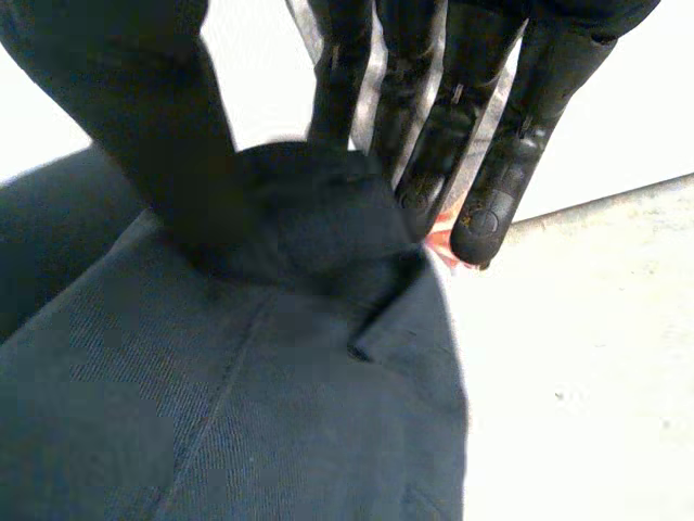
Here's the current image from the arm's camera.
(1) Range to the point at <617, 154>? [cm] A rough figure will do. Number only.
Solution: 72
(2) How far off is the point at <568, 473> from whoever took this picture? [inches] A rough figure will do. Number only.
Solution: 21
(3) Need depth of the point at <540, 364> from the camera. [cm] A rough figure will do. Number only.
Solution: 64
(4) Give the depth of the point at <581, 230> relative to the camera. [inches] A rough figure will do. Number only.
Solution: 30
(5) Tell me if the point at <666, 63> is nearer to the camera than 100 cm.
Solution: yes
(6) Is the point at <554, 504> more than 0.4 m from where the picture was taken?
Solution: yes
